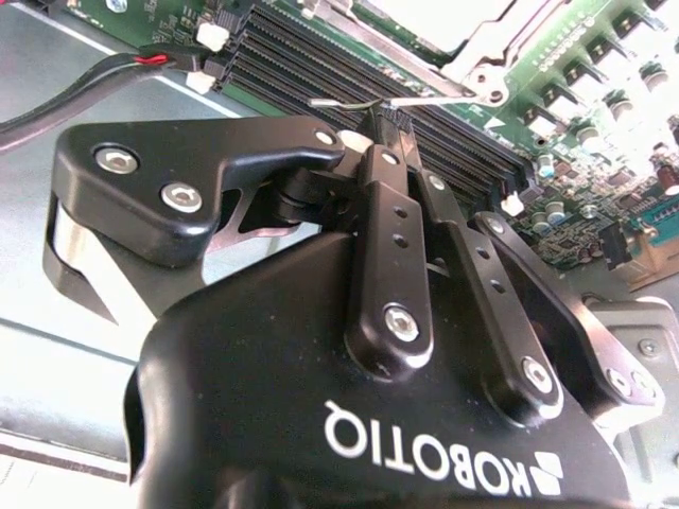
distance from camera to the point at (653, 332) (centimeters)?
17.7 cm

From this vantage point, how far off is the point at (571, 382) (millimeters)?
85 mm

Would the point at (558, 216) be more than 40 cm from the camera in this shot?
No

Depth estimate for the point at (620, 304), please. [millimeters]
193 mm

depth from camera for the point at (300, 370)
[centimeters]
5.7 cm

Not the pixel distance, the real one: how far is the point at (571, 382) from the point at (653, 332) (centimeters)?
12.7 cm

